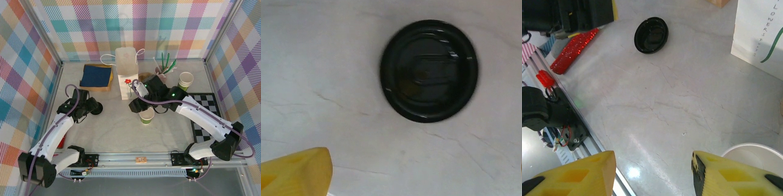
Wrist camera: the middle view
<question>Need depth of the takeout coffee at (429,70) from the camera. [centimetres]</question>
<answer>22.6 centimetres</answer>
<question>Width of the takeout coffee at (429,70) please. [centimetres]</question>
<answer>8.8 centimetres</answer>
